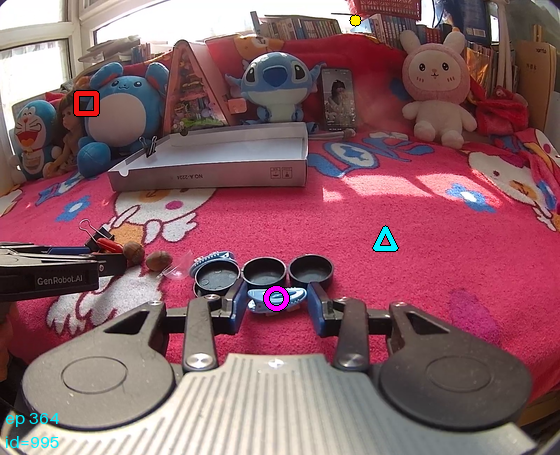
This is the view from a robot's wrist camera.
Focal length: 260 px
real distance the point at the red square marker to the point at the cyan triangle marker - 697 mm.
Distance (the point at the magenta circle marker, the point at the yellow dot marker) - 752 mm.
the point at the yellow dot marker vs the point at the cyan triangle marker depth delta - 318 mm.
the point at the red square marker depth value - 473 mm.
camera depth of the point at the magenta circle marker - 163 mm.
